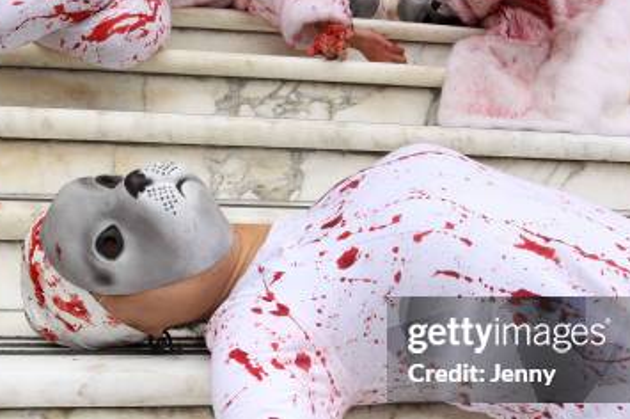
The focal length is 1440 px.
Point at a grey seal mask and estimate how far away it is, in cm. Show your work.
Pixel: (135, 229)
Edge pixels: (41, 240), (228, 221)
Apparent size = sqrt((228 - 41)^2 + (240 - 221)^2) = 188 px
True size: about 25.3 cm
Distance = focal length * true size / apparent size = 1440 * 25.3 / 188 = 193.8 cm
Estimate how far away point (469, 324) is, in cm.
191.0
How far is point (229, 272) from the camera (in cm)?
201.3
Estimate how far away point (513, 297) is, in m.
1.884
